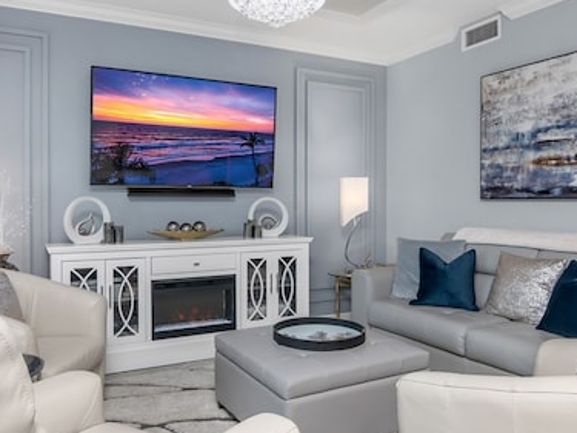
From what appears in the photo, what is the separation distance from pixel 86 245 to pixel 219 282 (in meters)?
0.96

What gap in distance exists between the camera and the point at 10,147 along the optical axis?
3.52 metres

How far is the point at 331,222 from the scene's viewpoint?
4793mm

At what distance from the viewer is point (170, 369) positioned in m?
3.46

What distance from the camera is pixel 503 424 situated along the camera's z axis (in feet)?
3.94

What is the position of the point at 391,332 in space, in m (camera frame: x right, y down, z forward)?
(0.67, 0.75, 3.39)

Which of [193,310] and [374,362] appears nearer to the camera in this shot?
[374,362]

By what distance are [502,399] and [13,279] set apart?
2.53 meters

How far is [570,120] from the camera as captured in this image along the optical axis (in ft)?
11.0

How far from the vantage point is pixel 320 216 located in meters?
4.74

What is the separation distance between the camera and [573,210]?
11.2 feet

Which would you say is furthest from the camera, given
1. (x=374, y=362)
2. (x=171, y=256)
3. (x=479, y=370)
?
(x=171, y=256)

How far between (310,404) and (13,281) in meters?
1.74

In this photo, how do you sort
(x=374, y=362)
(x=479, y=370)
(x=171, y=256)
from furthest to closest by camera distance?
(x=171, y=256) → (x=479, y=370) → (x=374, y=362)

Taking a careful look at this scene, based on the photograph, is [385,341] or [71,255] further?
[71,255]

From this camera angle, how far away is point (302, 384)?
2.12 metres

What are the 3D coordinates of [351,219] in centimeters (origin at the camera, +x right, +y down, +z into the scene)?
(56, 2, 463)

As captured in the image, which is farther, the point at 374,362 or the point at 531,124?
the point at 531,124

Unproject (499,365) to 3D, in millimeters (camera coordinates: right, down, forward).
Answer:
(1071, 758, 2673)

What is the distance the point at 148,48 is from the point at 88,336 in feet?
7.58

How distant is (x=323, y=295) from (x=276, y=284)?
34.7 inches

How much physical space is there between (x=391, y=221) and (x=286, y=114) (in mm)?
1461

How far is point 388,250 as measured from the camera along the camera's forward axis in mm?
5078
